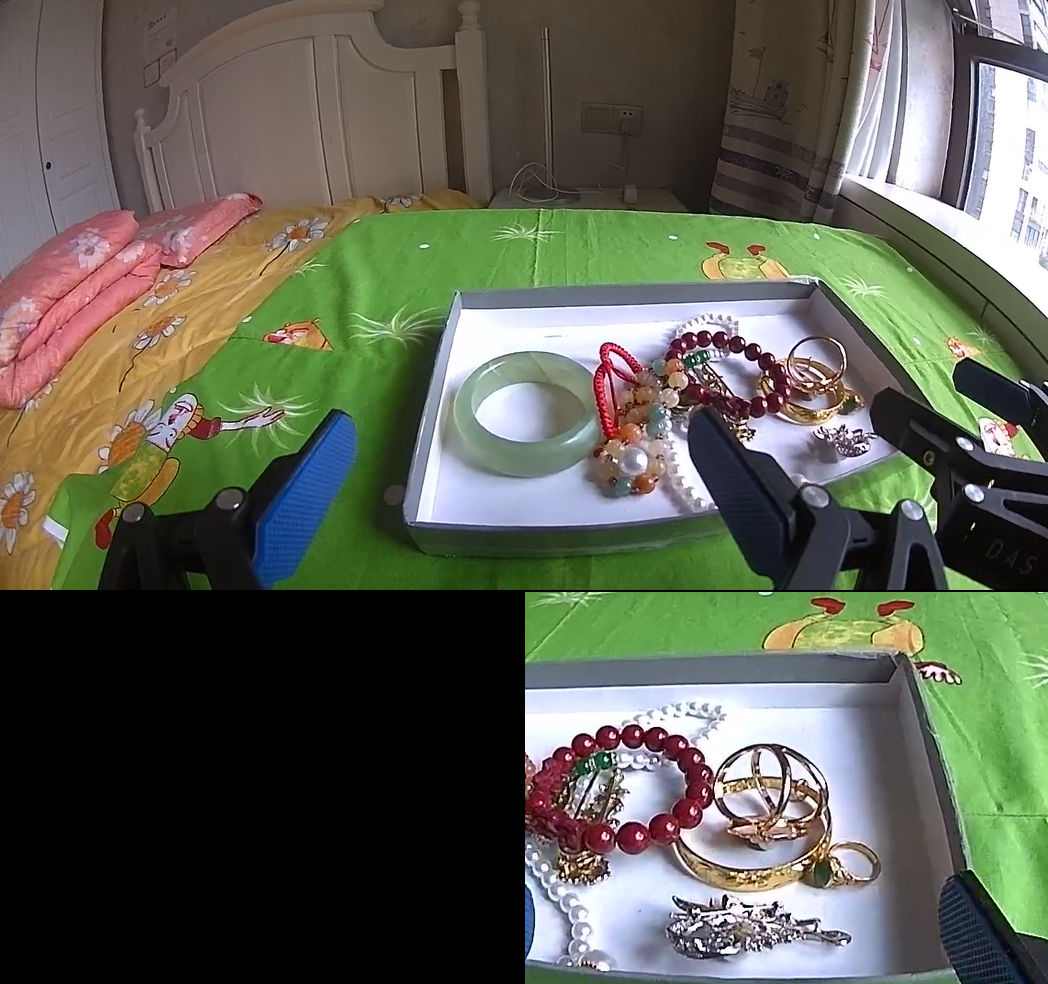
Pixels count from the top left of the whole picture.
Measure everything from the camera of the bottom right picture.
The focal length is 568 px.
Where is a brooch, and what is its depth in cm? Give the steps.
Position in the image: (750, 928)
Edge pixels: (665, 929), (820, 923)
Size in the image = √((820 - 665)² + (929 - 923)²) = 155 px
Physical size ≈ 5.1 cm
Depth = focal length · physical size / size in the image = 568 · 5.1 / 155 = 18.7 cm
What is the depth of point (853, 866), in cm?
20.1
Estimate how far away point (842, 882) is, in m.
0.19
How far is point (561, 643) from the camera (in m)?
0.38
